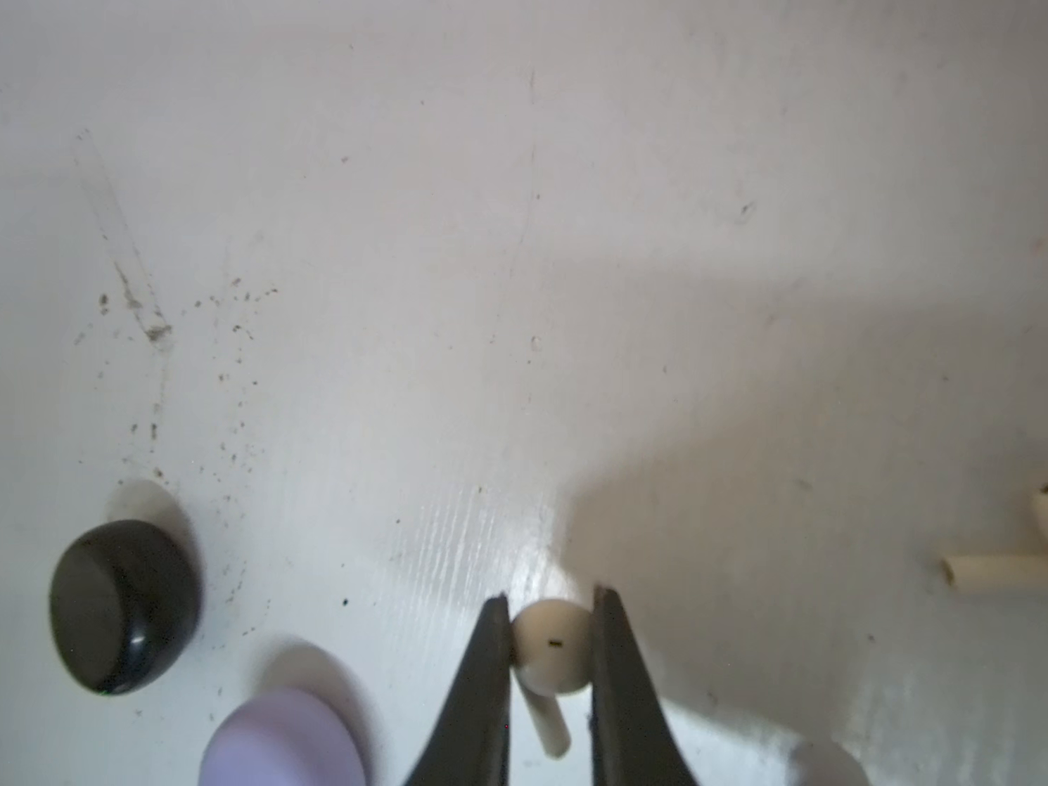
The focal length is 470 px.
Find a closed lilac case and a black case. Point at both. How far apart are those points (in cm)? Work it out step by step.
Closed lilac case: at (284, 742), depth: about 11.9 cm
Black case: at (124, 607), depth: about 13.7 cm
Gap across the image: about 6.1 cm
Depth gap = 13.7 - 11.9 = 1.8 cm
Straight-line distance = sqrt(gap across the image^2 + depth gap^2) = sqrt(6.1^2 + 1.8^2) = 6.4 cm
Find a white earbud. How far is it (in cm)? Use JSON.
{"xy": [548, 646], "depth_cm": 9.5}
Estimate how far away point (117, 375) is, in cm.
16.5
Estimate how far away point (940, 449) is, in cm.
8.7
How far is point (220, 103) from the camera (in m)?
0.15
